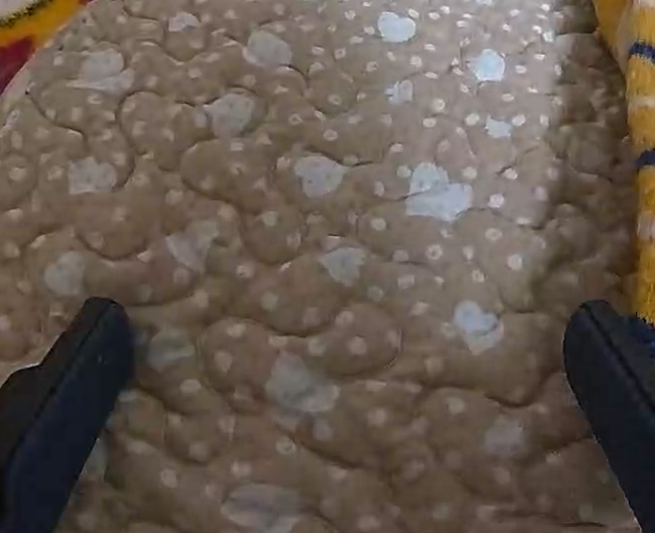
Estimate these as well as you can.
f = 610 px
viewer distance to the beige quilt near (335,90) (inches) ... 6
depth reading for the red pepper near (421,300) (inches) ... Not visible
